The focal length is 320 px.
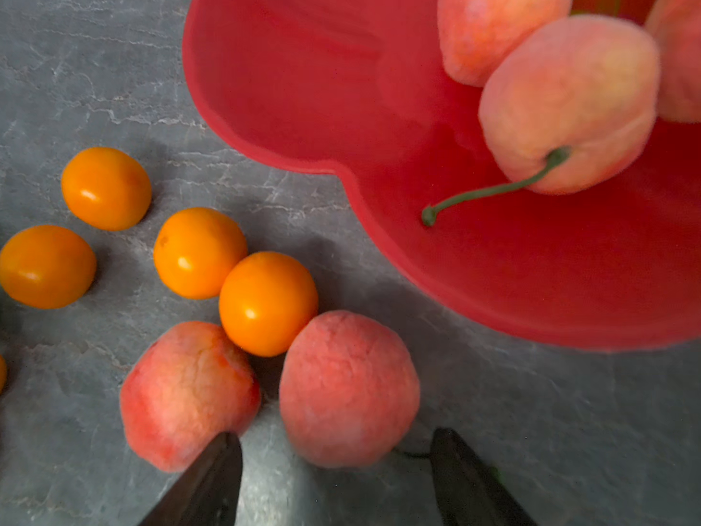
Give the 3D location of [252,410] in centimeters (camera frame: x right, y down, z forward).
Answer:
(-3.2, 4.4, 10.3)

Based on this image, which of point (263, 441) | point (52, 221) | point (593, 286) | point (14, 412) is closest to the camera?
point (593, 286)

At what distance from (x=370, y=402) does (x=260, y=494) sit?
65 mm

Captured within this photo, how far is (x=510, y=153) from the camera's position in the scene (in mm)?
92

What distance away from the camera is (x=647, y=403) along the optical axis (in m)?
0.101

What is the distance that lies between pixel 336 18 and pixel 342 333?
0.412ft

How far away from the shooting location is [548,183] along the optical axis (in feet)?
0.306

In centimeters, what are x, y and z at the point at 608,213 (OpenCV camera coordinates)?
(6.9, -1.3, 9.1)

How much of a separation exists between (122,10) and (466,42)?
203 millimetres

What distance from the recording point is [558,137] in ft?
0.272

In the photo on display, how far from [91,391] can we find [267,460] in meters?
0.085

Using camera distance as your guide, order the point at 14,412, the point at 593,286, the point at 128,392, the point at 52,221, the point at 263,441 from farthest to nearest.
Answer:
1. the point at 52,221
2. the point at 14,412
3. the point at 263,441
4. the point at 128,392
5. the point at 593,286

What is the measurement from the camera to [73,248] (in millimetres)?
129

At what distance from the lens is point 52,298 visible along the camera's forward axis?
125 mm

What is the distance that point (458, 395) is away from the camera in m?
0.110

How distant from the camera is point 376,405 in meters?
0.082

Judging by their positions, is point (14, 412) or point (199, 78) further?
point (14, 412)

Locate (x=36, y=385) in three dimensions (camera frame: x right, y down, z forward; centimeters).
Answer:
(-14.2, 5.2, 13.9)

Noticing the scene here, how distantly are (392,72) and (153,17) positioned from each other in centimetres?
14.6

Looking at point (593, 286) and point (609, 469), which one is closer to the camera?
point (593, 286)

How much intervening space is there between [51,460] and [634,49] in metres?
0.233

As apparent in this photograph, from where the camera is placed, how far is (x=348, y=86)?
0.423ft

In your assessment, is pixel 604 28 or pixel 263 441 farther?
pixel 263 441
